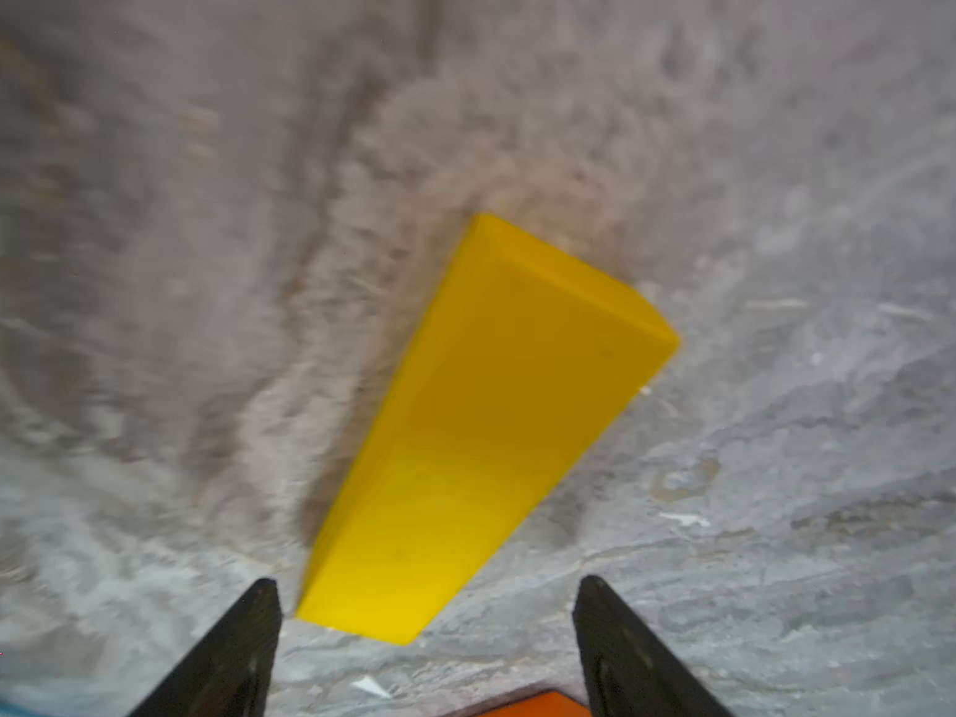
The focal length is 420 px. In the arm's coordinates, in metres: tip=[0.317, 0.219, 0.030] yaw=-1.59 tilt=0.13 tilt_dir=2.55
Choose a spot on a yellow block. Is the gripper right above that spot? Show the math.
Yellow block: pixel (492, 437)
Going straight down, the gripper lands at: (434, 602)
Offset right in the picture ≈ 0.009 m
Offset up in the picture ≈ 0.049 m
Picture right, in the arm's axes = (cos(yaw), sin(yaw)) = (cos(-1.59), sin(-1.59)) = (-0.019, -1.000)
Picture up, in the arm's axes = (-sin(yaw), cos(yaw)) = (1.000, -0.019)
Move = offset right × picture right + offset up × picture up = 0.009 × (-0.019, -1.000) + 0.049 × (1.000, -0.019) = (0.049, -0.010) m
Goal = tip + move = (0.317, 0.219) + (0.049, -0.010) = (0.366, 0.209) m
Length of the move = √(0.049² + (-0.010)²) = 0.050 m
Lined up (within 0.02 m)? 0.050 ≥ 0.02, so no
